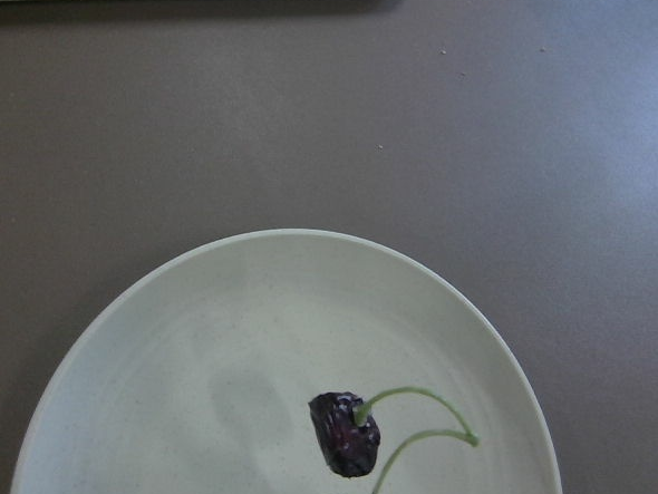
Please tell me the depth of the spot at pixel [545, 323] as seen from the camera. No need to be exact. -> About 11 inches
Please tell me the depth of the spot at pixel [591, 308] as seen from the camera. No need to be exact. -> About 11 inches
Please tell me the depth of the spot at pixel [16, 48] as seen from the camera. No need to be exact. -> About 10 inches
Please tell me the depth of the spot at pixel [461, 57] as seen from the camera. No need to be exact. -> About 13 inches
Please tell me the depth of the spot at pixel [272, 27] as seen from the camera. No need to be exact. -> About 12 inches
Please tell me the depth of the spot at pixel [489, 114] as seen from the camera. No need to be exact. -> About 12 inches
